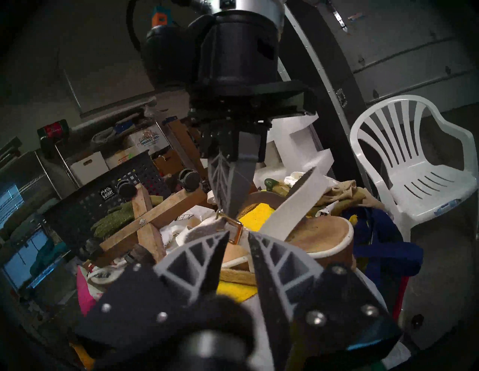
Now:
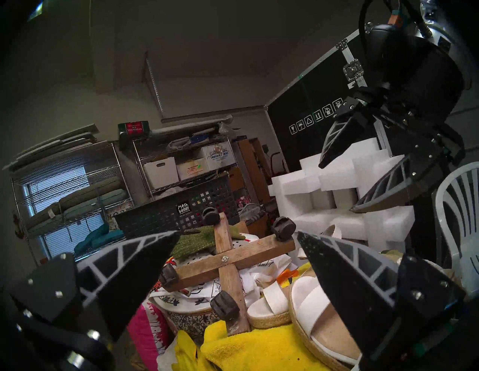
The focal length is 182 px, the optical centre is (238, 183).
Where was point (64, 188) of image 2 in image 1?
[5, 212]
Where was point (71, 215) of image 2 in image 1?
[17, 238]
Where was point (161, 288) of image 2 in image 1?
[95, 267]
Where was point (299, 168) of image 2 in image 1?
hidden
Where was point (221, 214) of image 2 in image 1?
[137, 185]
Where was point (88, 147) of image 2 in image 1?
[14, 162]
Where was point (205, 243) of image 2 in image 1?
[127, 216]
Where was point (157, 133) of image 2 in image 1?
[77, 129]
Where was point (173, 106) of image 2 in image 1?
[91, 98]
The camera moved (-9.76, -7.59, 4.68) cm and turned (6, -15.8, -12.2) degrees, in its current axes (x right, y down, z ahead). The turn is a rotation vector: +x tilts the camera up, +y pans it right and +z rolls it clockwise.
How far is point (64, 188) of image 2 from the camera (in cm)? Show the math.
Same point in image 1: (5, 212)
Lens distortion: too large to triangulate
Depth ≈ 174.8 cm
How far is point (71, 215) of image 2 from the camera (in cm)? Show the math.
Same point in image 1: (17, 238)
Lens distortion: too large to triangulate
Depth ≈ 153.3 cm
